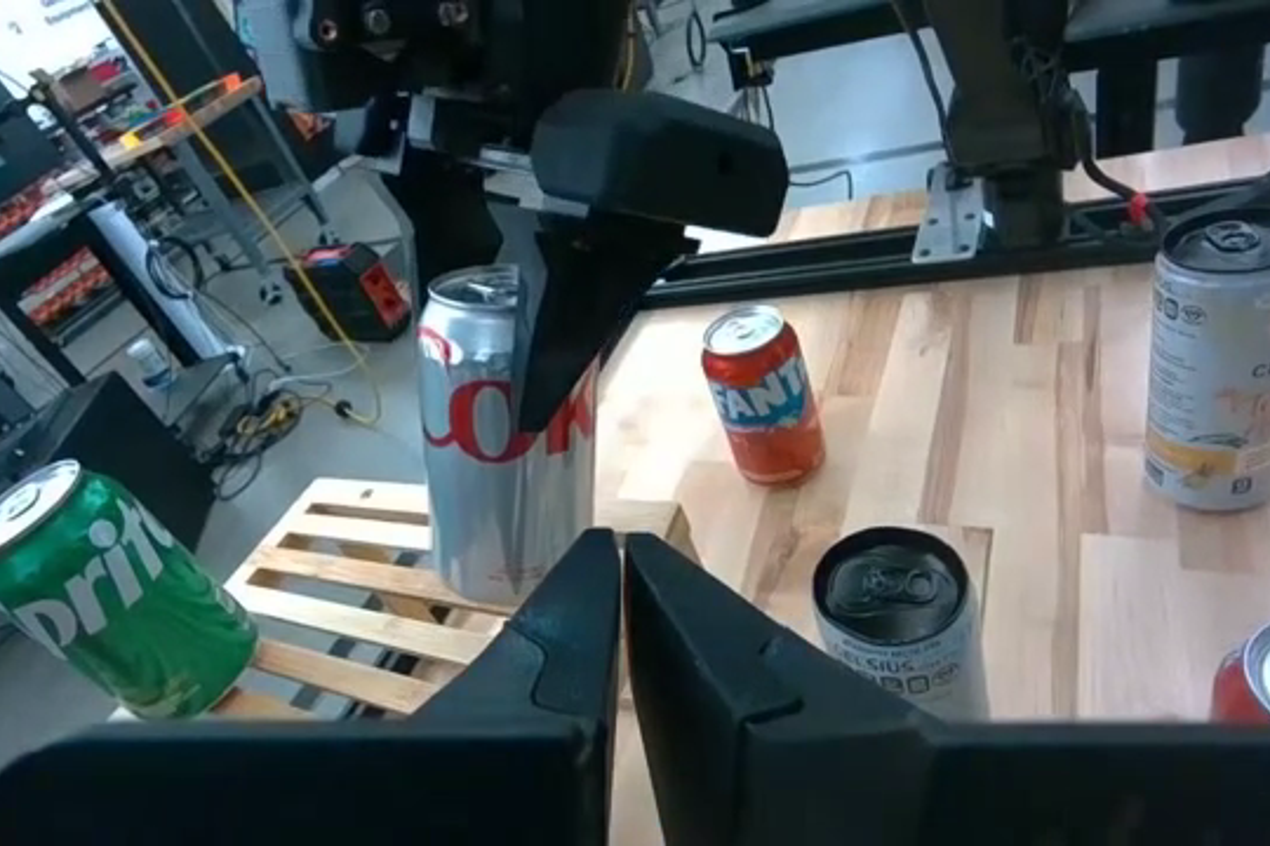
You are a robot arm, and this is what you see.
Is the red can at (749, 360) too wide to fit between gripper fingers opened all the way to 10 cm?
no
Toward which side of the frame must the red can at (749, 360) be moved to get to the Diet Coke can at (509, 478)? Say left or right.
left
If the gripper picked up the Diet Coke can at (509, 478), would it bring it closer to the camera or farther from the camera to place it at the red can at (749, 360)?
farther
